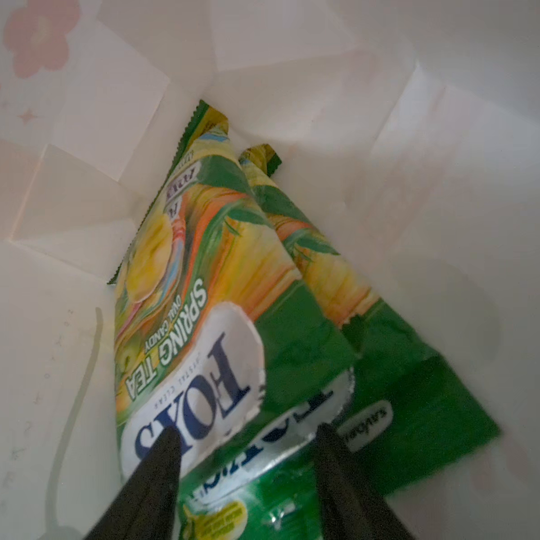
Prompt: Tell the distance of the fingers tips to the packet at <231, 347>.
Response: 27mm

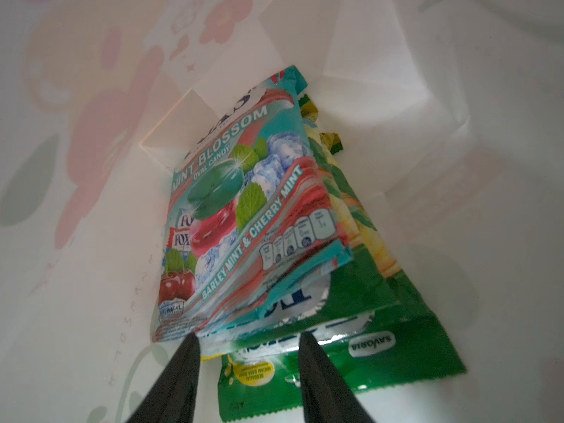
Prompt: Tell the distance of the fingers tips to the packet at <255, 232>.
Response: 52mm

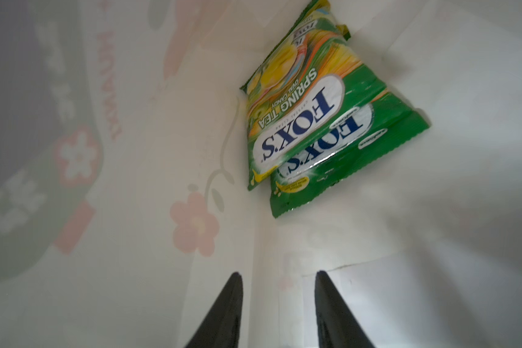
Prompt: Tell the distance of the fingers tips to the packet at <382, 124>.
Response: 117mm

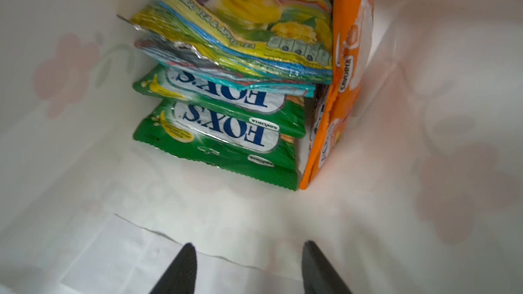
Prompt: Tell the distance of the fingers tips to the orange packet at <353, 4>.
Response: 138mm

